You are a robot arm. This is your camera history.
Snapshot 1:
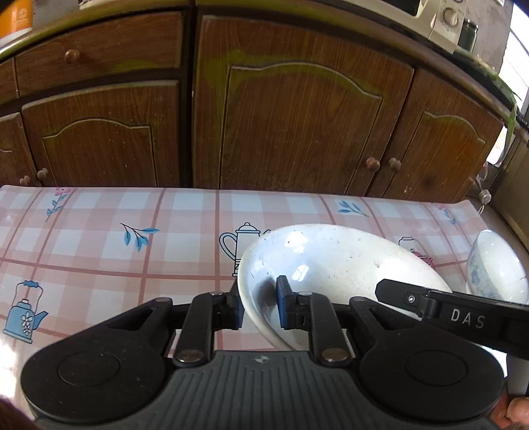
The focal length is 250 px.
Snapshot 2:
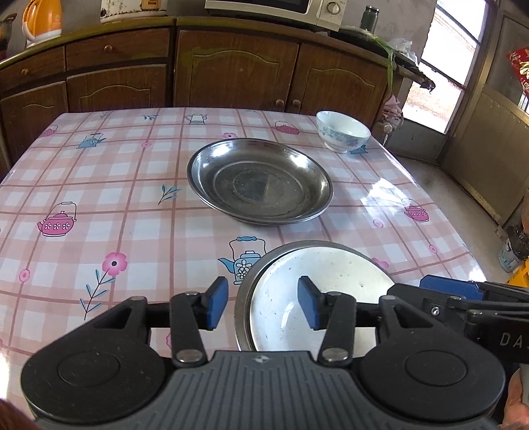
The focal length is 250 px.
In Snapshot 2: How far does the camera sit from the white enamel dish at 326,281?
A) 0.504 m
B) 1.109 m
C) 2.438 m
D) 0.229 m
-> D)
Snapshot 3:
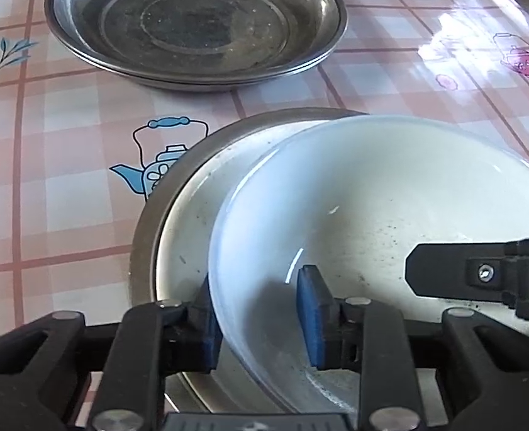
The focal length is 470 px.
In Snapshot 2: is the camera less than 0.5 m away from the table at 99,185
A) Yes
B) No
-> A)
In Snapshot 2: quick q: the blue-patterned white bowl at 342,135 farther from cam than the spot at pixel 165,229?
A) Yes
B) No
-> A)
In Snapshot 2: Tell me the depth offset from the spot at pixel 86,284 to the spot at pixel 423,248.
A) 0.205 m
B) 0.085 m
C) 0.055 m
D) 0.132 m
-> D)
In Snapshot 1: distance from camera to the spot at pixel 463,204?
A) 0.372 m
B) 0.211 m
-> A)
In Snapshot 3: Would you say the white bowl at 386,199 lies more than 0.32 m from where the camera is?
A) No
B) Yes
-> A)
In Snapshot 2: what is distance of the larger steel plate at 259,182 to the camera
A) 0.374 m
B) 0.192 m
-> A)
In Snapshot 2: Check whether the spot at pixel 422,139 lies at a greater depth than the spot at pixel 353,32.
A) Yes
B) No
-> A)
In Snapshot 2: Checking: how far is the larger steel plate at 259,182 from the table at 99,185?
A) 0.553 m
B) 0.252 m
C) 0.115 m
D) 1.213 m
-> B)
